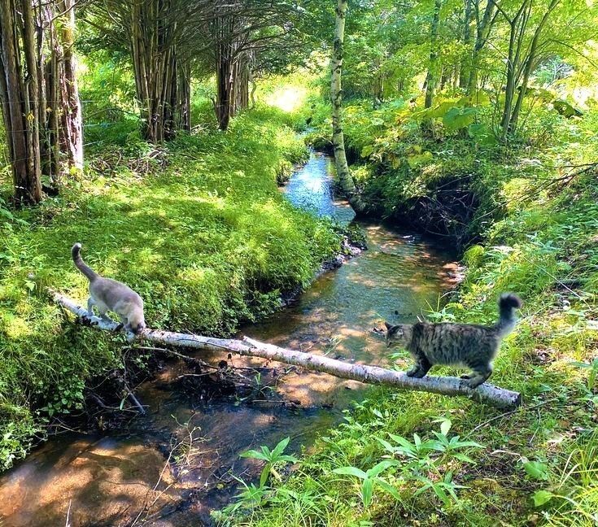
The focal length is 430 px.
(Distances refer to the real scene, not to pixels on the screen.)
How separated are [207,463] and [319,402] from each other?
147 centimetres

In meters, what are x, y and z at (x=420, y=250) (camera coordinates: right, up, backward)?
(2.83, 0.29, -10.13)

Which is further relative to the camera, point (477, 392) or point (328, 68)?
point (328, 68)

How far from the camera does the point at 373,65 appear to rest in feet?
66.3

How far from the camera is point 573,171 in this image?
25.8 ft

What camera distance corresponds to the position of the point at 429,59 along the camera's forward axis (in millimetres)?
10922

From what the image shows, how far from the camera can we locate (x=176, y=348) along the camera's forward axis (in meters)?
5.95

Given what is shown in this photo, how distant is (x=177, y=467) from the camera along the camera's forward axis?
4172mm

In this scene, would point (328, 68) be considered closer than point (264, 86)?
Yes

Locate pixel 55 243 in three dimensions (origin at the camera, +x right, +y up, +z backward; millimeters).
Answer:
(-3237, 265, -5781)

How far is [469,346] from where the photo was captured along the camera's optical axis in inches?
132

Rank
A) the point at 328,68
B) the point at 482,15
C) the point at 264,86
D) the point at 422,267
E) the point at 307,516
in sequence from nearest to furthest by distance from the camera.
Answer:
the point at 307,516, the point at 422,267, the point at 482,15, the point at 328,68, the point at 264,86

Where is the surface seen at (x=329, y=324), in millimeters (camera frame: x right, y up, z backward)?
(481, -968, -6941)

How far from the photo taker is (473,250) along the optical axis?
7.95 m

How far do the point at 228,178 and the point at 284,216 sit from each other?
6.47 feet

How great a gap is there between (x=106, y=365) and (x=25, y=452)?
1.10 metres

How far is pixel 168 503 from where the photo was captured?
3.78 m

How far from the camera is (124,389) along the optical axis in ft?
16.2

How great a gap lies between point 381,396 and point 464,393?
1.56 metres

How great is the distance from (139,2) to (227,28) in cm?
567

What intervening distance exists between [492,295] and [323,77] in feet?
88.1

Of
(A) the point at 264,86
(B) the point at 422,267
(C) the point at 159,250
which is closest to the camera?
(C) the point at 159,250

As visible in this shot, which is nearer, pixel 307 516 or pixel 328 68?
pixel 307 516
